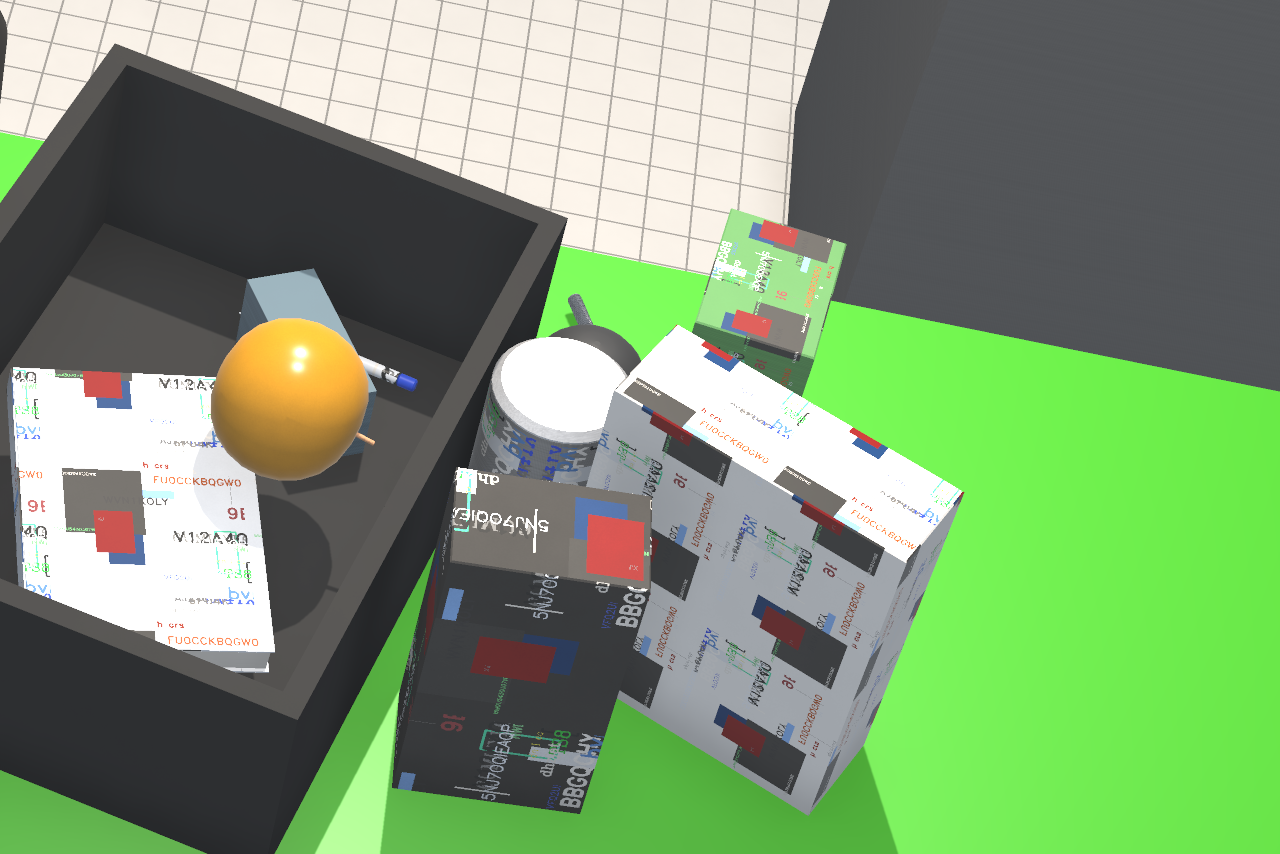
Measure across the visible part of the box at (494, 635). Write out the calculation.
True size ~ 10.4 cm
Endpoints: (418, 616), (625, 668)
Size in the image = sqrt((625 - 418)**2 + (668 - 616)**2) = 213 px
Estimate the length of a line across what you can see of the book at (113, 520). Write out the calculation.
True size ~ 12.3 cm
Endpoints: (15, 527), (258, 512)
Size in the image = sqrt((258 - 15)**2 + (527 - 512)**2) = 243 px
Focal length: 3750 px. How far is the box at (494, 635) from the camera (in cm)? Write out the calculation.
Depth = focal length * true size / size in the image = 3750 * 10.4 / 213 = 183.1 cm
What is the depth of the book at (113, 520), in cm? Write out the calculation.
Depth = focal length * true size / size in the image = 3750 * 12.3 / 243 = 189.8 cm
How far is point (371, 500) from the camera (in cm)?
196.6
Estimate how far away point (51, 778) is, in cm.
179.2
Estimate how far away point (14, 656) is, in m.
1.740
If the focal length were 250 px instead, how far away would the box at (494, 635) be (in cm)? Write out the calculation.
Depth = focal length * true size / size in the image = 250 * 10.4 / 213 = 12.2 cm
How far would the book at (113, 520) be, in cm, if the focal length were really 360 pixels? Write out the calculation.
Depth = focal length * true size / size in the image = 360 * 12.3 / 243 = 18.2 cm
